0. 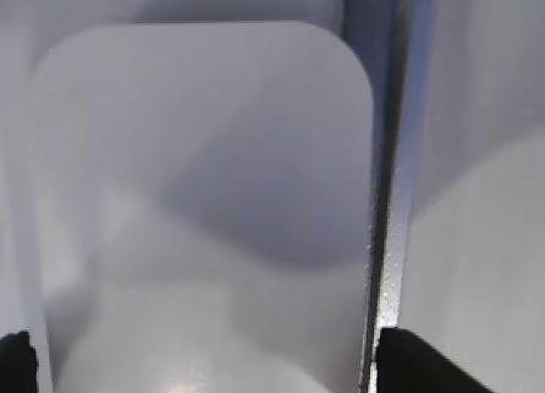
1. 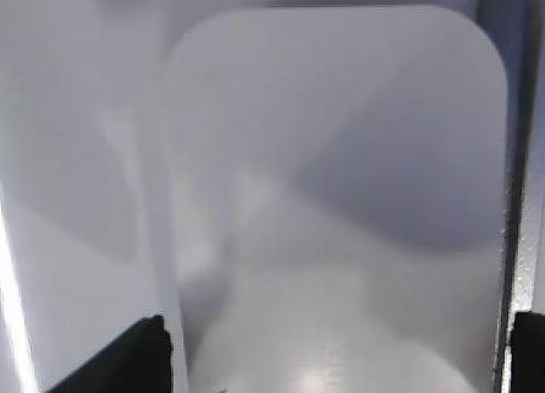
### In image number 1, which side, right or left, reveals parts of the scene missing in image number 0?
left

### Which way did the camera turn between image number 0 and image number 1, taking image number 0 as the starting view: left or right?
left

